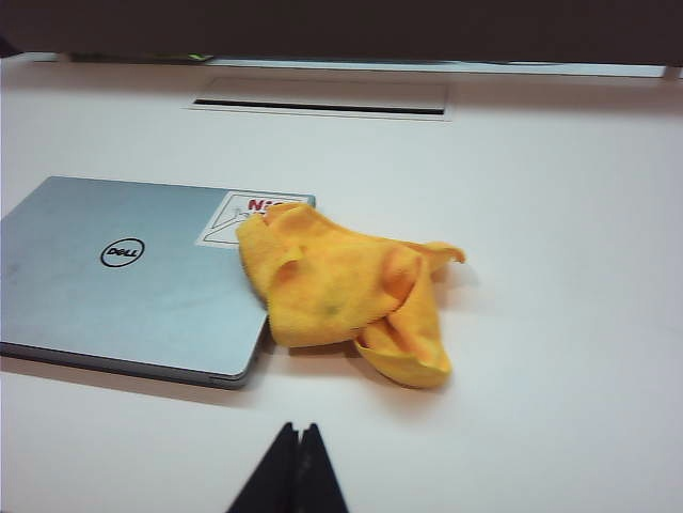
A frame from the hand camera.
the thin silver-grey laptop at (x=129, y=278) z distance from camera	436 mm
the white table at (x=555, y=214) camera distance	495 mm
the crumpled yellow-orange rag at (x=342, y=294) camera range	378 mm
